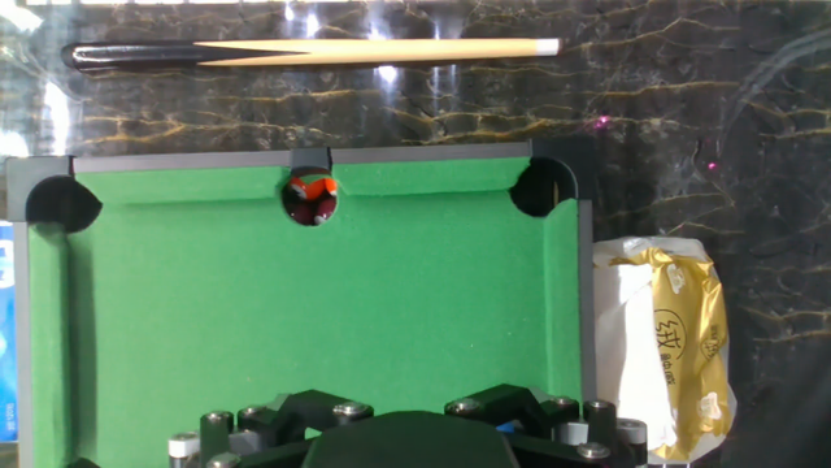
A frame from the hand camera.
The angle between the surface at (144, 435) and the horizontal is 1 deg.
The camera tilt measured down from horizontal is 90 deg.
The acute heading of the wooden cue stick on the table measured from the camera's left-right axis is 2 deg.
